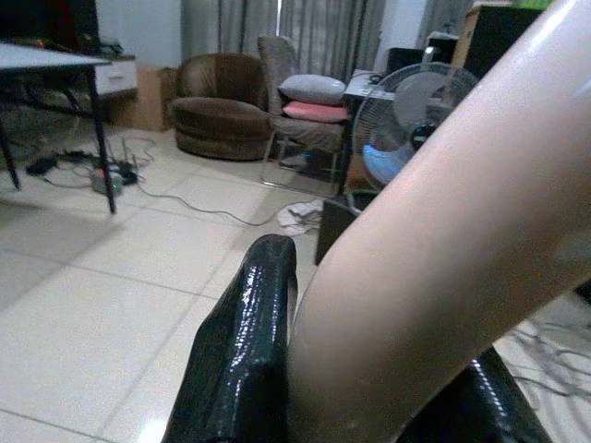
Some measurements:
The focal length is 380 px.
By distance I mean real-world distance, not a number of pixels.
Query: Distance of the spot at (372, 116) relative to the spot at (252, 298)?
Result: 44.0 inches.
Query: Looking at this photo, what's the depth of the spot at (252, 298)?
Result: 2.6 inches.
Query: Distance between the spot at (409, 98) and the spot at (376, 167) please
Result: 8.6 inches.
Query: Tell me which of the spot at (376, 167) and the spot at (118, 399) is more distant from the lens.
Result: The spot at (376, 167).
